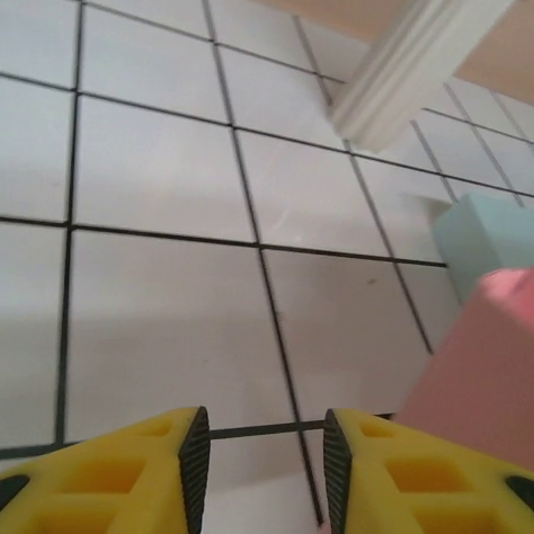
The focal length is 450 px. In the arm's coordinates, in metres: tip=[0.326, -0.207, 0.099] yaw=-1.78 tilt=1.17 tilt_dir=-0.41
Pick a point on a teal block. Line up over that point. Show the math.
Teal block: pixel (522, 241)
Going straight down, the gripper lands at: (155, 503)
Offset right in the picture: about 0.212 m
Offset up in the picture: about 0.164 m
Picture right, in the arm's axes = (cos(yaw), sin(yaw)) = (cos(-1.78), sin(-1.78)) = (-0.208, -0.978)
Picture up, in the arm's axes = (-sin(yaw), cos(yaw)) = (0.978, -0.208)
Move = offset right * picture right + offset up * picture up = 0.212 * (-0.208, -0.978) + 0.164 * (0.978, -0.208) = (0.116, -0.241) m
New position = tip + move = (0.326, -0.207) + (0.116, -0.241) = (0.442, -0.448) m
Distance to move = sqrt(0.116^2 + (-0.241)^2) = 0.267 m
Already lined up (within 0.02 m)? 0.267 >= 0.02, so no
